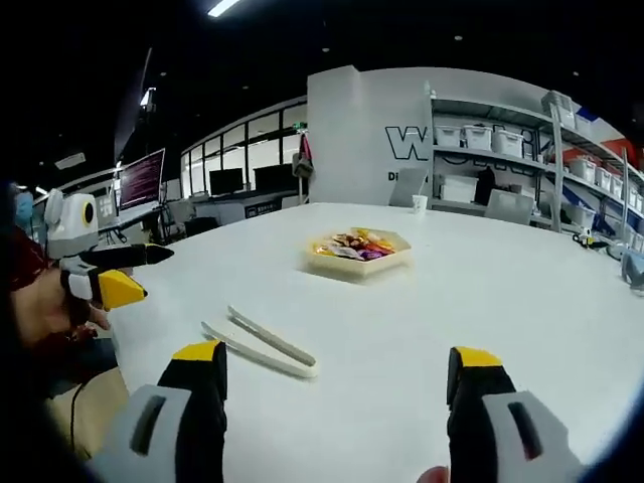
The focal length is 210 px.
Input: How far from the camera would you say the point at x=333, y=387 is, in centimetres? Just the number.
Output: 14.9
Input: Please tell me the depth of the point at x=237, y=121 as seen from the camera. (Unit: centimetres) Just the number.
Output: 382.3
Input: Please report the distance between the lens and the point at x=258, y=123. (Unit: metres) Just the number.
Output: 3.661
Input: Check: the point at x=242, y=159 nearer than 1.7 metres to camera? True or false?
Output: false
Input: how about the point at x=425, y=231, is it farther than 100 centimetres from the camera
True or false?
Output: false
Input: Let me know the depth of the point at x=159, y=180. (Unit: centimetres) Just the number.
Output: 59.7
